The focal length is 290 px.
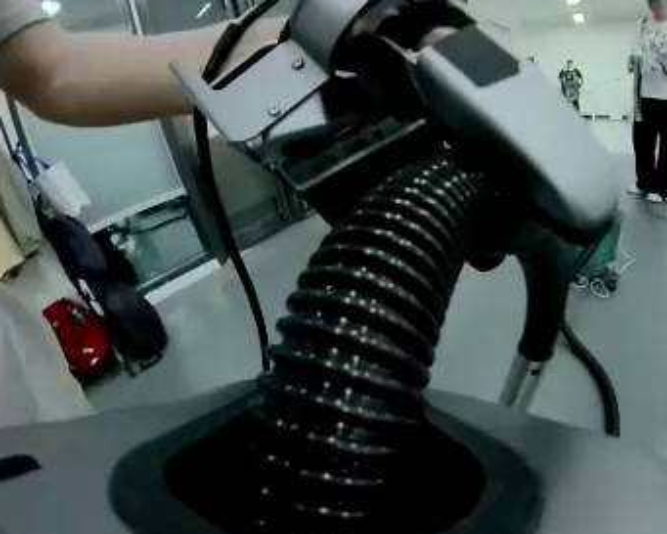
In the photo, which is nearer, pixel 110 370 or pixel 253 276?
pixel 110 370

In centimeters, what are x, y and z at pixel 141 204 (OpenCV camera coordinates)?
(-137.9, -43.0, 187.2)

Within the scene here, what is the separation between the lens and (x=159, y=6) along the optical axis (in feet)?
4.80

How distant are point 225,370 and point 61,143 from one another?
1.76 meters

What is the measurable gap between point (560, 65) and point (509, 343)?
8296 mm

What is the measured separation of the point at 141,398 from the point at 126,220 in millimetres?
1260

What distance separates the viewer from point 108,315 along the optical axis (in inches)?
52.15

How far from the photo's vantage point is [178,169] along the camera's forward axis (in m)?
1.92

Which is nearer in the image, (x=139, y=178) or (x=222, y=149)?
(x=139, y=178)

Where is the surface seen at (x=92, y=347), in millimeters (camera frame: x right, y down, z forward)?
(-1231, 438, 1262)

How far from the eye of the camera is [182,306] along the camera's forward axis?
1933 mm

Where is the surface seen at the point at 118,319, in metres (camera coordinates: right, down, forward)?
(-1.105, 0.292, 1.327)

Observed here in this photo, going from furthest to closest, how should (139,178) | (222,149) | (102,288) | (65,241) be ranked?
(222,149), (139,178), (102,288), (65,241)

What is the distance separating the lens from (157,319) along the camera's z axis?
1.55m

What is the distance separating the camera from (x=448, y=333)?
1220 mm

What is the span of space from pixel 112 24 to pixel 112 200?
1.25 metres

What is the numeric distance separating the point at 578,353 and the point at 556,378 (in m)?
0.14

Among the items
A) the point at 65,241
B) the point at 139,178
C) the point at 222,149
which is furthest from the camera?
the point at 222,149

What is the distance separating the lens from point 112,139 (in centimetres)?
160.7

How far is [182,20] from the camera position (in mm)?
1620

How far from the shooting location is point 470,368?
3.407 feet

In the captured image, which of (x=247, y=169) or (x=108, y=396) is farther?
(x=247, y=169)

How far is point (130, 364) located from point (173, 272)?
2.916 ft
